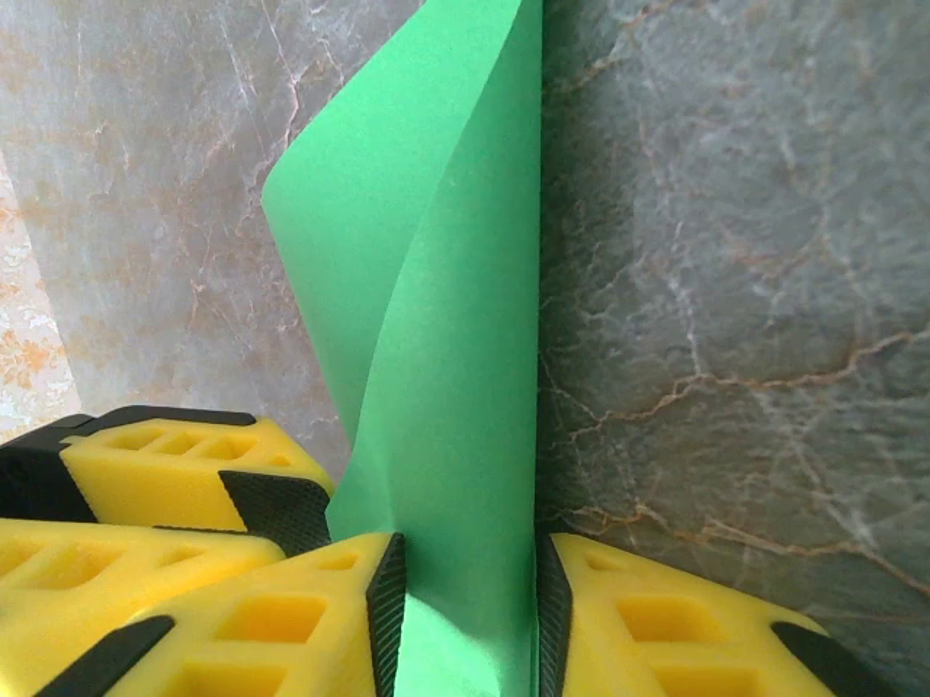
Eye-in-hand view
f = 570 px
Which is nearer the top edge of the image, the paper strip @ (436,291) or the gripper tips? The paper strip @ (436,291).
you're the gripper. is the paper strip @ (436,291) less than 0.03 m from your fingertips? No.
